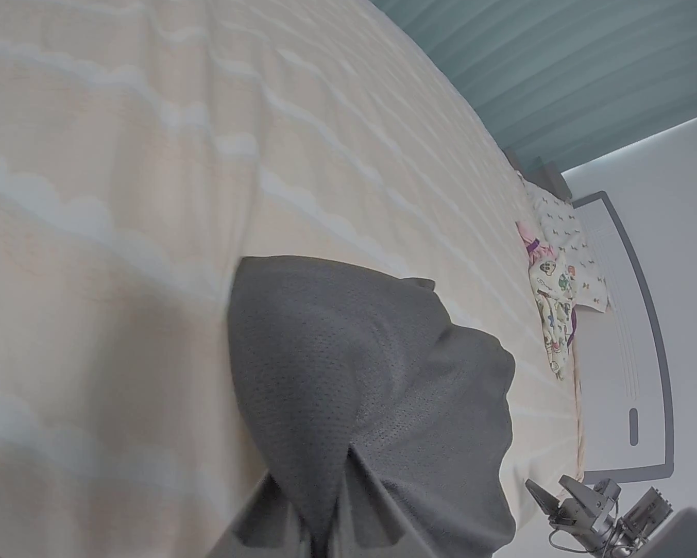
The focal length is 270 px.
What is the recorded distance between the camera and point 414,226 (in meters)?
0.242

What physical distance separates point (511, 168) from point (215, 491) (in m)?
1.548

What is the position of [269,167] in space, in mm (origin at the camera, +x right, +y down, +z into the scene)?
(-43, -64, 143)

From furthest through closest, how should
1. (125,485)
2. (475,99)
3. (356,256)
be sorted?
(475,99)
(356,256)
(125,485)

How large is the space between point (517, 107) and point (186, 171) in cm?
185.6

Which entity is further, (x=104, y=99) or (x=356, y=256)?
(x=356, y=256)

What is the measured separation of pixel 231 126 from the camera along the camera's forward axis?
131 mm

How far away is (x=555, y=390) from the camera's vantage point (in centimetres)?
59.2

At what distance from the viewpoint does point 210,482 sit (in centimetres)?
7.4

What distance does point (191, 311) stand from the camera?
92 millimetres

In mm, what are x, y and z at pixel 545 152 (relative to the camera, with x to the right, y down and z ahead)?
(1320, -858, 1501)

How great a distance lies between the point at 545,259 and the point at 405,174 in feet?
1.971

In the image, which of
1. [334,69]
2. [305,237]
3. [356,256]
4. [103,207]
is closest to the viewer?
[103,207]

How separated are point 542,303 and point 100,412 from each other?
2.552 feet

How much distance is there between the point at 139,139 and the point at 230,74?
3.50 inches

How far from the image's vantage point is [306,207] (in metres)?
0.154

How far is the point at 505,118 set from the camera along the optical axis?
1374mm

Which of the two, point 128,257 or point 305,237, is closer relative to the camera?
point 128,257

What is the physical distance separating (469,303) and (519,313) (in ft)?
0.804

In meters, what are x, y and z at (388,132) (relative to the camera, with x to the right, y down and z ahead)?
(0.046, -0.160, 0.276)

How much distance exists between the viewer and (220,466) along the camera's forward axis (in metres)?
0.078

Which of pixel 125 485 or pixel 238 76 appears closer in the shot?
pixel 125 485

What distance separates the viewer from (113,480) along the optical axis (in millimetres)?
52
